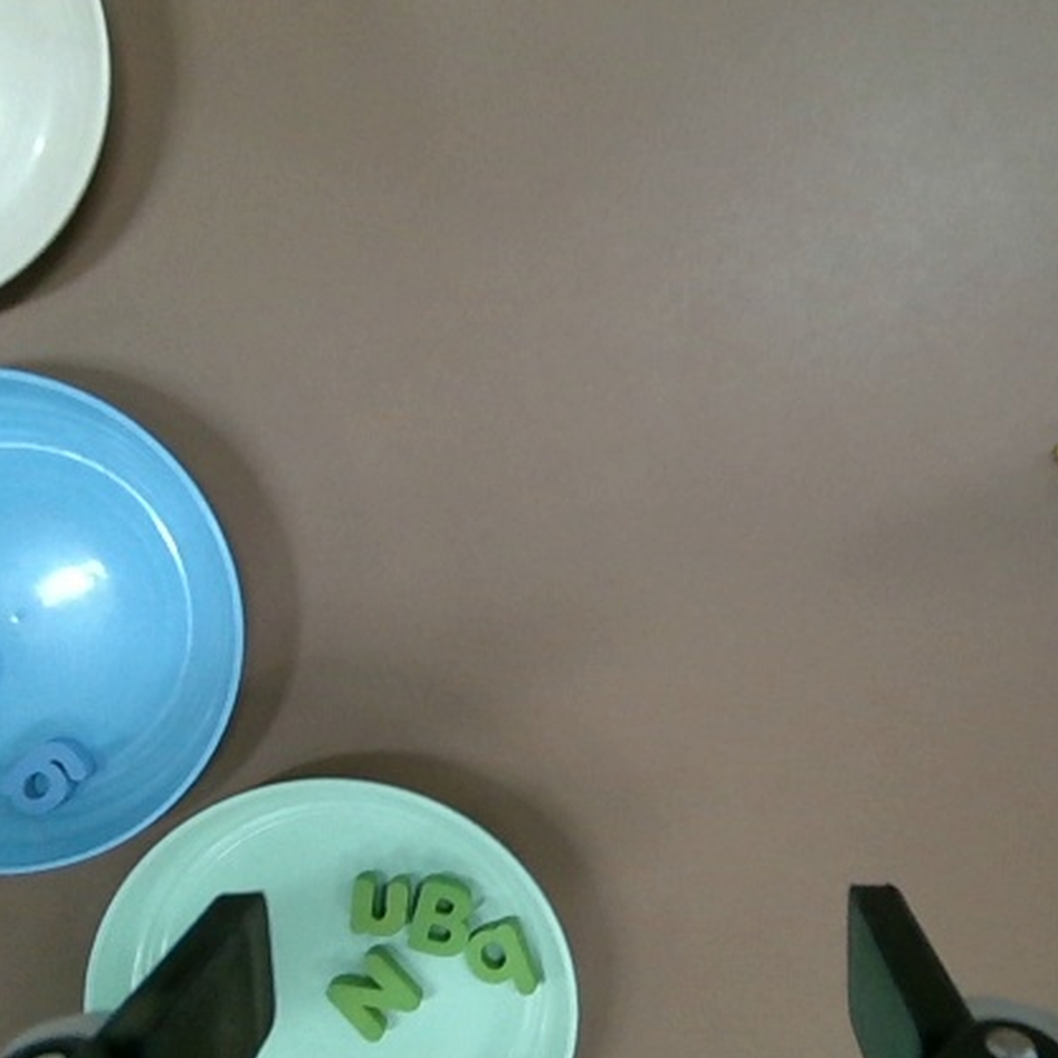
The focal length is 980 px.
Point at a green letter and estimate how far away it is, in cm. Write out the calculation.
Location: (388, 985)
Endpoints: (346, 1016), (403, 970)
Apparent size = √((403 - 346)² + (1016 - 970)²) = 73 px
True size ≈ 3.2 cm
Depth = focal length × true size / apparent size = 980 × 3.2 / 73 = 43.0 cm
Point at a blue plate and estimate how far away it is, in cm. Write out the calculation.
Location: (29, 631)
Endpoints: (27, 375), (27, 869)
Apparent size = 869 - 375 = 494 px
True size ≈ 19.4 cm
Depth = focal length × true size / apparent size = 980 × 19.4 / 494 = 38.5 cm
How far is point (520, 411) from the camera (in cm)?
40.0
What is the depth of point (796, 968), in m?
0.429
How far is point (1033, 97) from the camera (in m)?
0.395
